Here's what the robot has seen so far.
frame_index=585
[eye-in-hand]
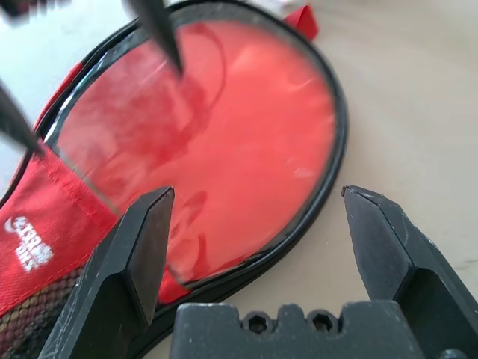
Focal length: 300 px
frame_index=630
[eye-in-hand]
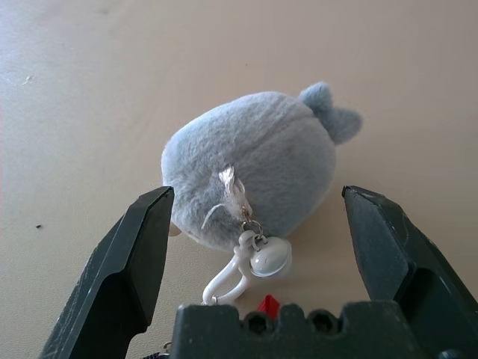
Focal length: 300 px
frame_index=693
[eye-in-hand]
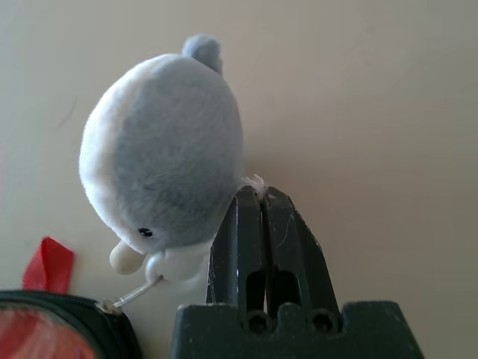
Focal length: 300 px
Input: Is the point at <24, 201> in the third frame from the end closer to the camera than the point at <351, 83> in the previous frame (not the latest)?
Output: yep
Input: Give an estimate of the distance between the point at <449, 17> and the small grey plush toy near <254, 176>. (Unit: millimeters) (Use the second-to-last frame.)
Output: about 233 mm
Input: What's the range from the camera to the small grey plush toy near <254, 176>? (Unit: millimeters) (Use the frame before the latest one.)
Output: about 138 mm
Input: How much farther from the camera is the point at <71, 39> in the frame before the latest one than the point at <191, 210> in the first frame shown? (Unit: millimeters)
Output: 174 mm
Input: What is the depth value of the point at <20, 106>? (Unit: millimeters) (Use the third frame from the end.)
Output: about 215 mm
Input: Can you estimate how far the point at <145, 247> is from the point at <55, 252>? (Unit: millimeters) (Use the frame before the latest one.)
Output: about 143 mm
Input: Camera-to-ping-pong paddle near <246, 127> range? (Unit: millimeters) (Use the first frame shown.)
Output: about 188 mm
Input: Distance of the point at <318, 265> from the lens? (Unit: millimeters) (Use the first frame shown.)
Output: about 169 mm
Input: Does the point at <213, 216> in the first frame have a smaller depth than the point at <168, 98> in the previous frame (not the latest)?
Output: yep
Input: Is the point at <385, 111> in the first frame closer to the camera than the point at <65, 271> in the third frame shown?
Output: nope
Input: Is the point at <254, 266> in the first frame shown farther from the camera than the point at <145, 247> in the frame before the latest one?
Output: yep
